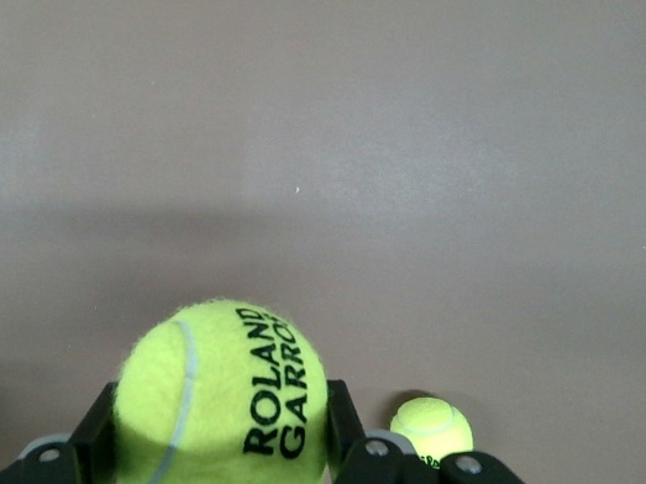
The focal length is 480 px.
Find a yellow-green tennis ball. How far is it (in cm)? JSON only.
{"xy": [220, 398], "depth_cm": 11.6}
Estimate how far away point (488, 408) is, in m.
0.44
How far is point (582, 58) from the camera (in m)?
0.42
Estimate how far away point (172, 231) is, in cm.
45.9
